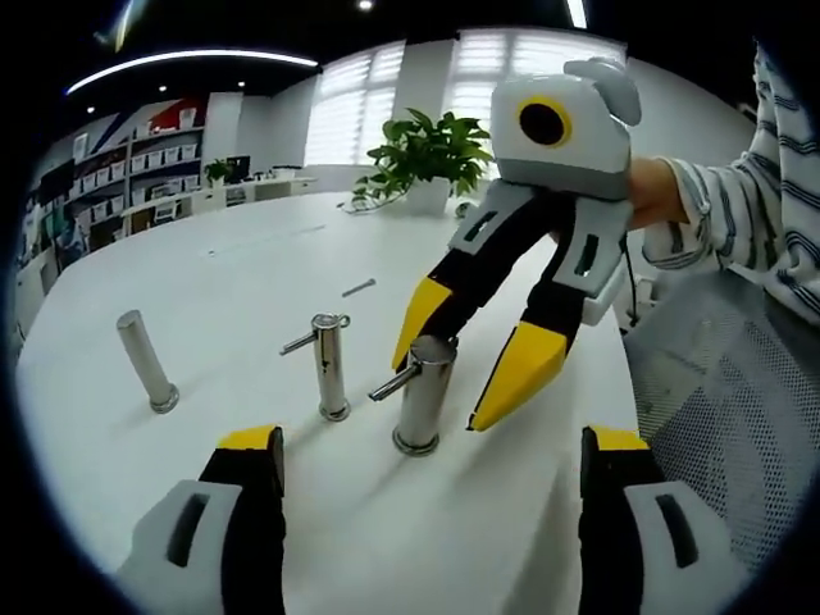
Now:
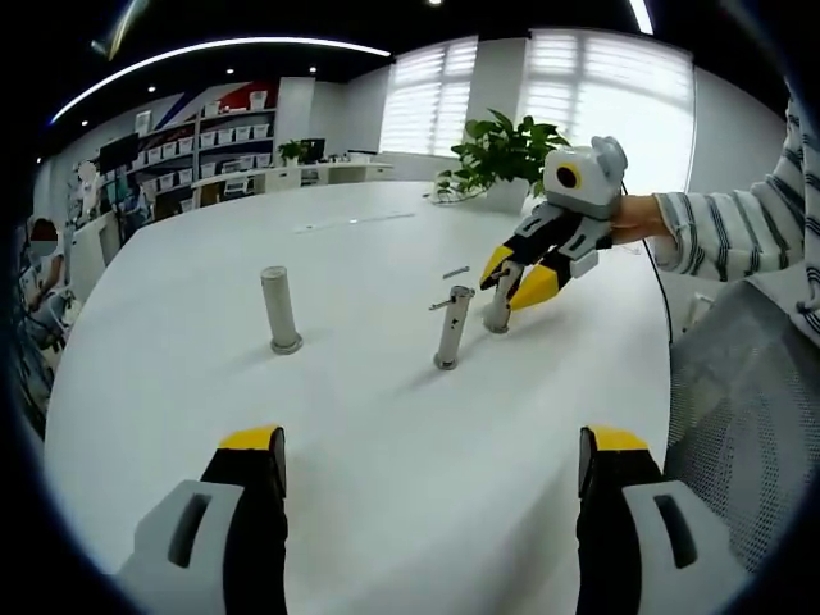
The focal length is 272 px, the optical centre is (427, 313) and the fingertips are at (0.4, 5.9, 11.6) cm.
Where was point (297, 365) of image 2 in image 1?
[176, 421]
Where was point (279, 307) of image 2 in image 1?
[143, 358]
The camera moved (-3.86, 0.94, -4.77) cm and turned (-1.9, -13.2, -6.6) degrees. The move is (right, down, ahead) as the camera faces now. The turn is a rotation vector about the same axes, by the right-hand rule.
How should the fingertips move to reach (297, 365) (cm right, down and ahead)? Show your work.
In image 1: (176, 421)
Lens distortion: too large to triangulate
Estimated depth ≈ 18.1 cm
Right of the camera ≈ -9.5 cm
Down from the camera ≈ 3.9 cm
From the fingertips = (right, down, depth) − fingertips = (-9.5, 3.9, 18.1) − (0.4, 5.9, 11.6) = (-9.9, -2.0, 6.5) cm
Would the fingertips close on that exact spot? no
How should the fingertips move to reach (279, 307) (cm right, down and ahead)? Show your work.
In image 1: (143, 358)
Lens distortion: too large to triangulate
Estimated depth ≈ 17.2 cm
Right of the camera ≈ -10.4 cm
Down from the camera ≈ -0.4 cm
From the fingertips = (right, down, depth) − fingertips = (-10.4, -0.4, 17.2) − (0.4, 5.9, 11.6) = (-10.8, -6.3, 5.6) cm
Would the fingertips close on that exact spot? no
